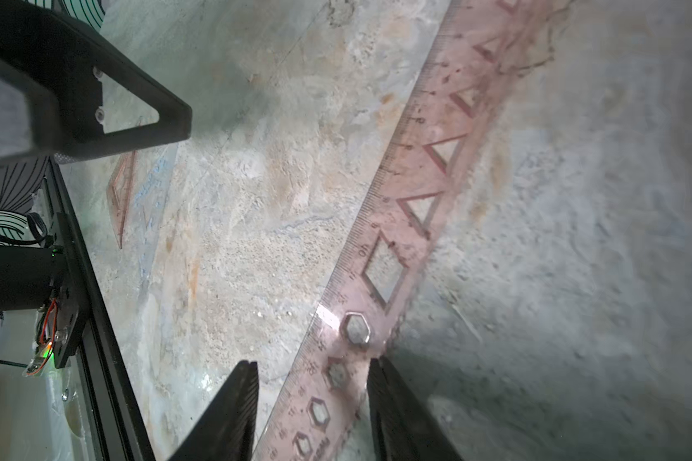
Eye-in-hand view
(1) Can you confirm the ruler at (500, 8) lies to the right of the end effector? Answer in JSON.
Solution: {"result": true}
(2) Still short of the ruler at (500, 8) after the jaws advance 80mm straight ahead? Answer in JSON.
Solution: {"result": false}
